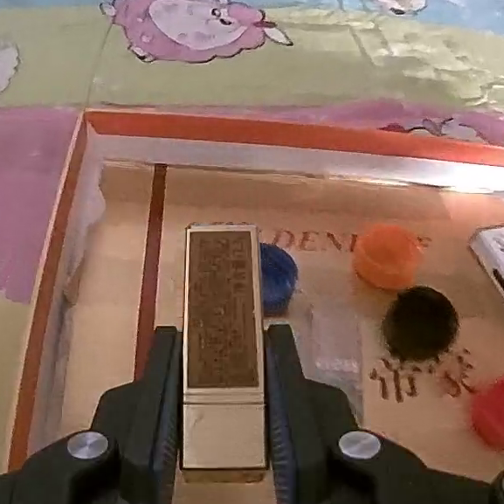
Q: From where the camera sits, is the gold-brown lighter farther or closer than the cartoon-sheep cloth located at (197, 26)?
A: closer
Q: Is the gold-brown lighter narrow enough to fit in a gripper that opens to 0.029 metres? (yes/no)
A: Yes
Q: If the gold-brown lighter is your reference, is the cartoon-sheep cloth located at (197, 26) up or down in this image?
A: up
